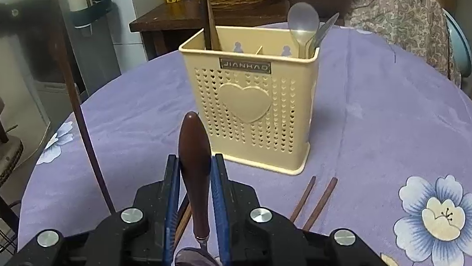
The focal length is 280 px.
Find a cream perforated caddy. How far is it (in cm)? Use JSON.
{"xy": [249, 101], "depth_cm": 27.8}
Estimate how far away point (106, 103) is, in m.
0.525
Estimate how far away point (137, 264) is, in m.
0.061
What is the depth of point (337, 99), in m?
0.406
